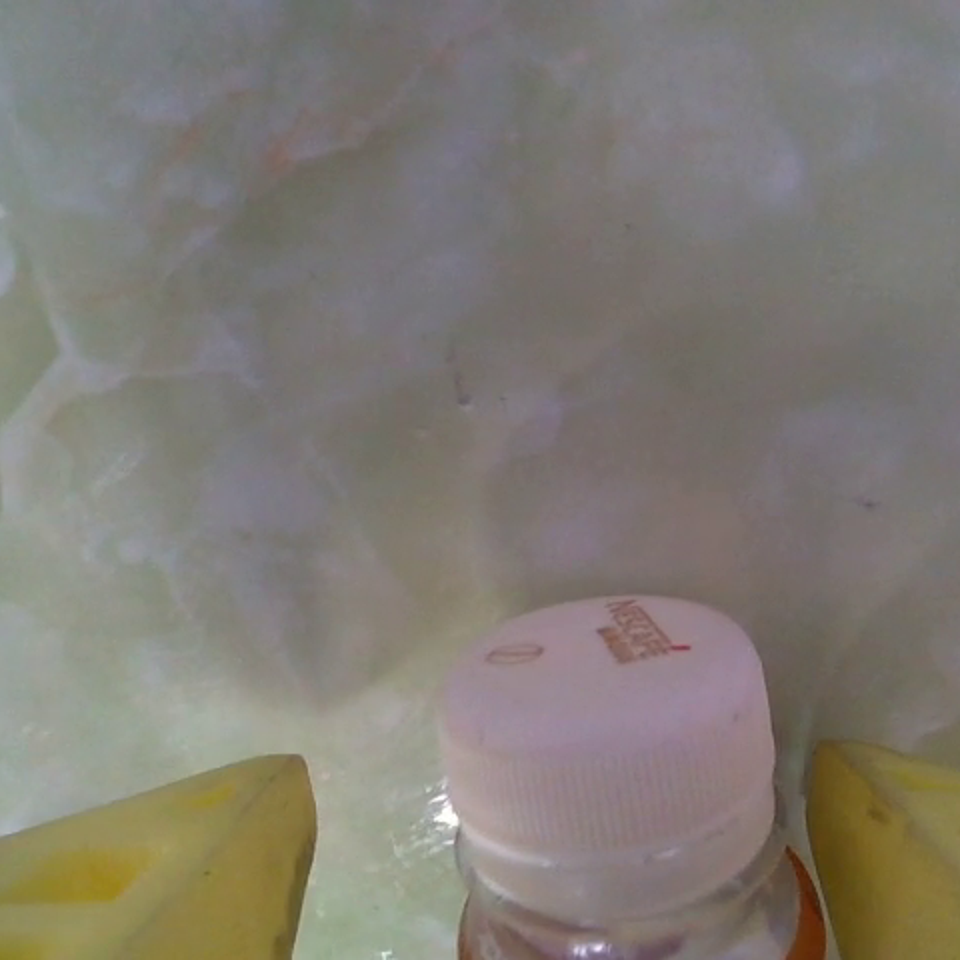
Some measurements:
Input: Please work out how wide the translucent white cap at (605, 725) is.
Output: 1.2 inches
